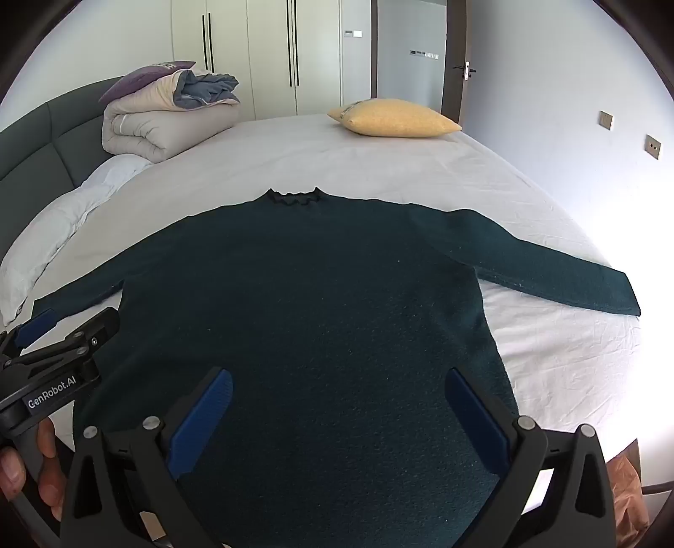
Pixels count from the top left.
What's the length of the vector from pixel (350,255) to pixel (483,187)?
A: 41.4 cm
B: 26.4 cm
Answer: A
Camera-to-pixel (268,143) range?
A: 124.4 cm
B: 77.9 cm
C: 198.7 cm
D: 317.3 cm
Answer: B
depth from camera for pixel (460,245)
A: 30.8 cm
B: 21.5 cm
C: 15.0 cm
D: 10.5 cm
Answer: A
Estimate depth: pixel (460,144).
A: 112.2 cm
B: 76.3 cm
Answer: B
Which of these is closer to the viewer: pixel (350,255) or pixel (483,187)?
A: pixel (350,255)
B: pixel (483,187)
Answer: A
How far would I have to move to get from pixel (473,488) to pixel (268,143) in a straight line?
A: 47.5 cm
B: 98.4 cm
Answer: B
Is the gap between the camera and pixel (213,417) smaller than 20 cm?
A: Yes
B: No
Answer: A
I want to know how far pixel (473,488) is from the camera.
A: 12.6 cm
B: 25.4 cm
C: 103.2 cm
D: 51.2 cm
Answer: A
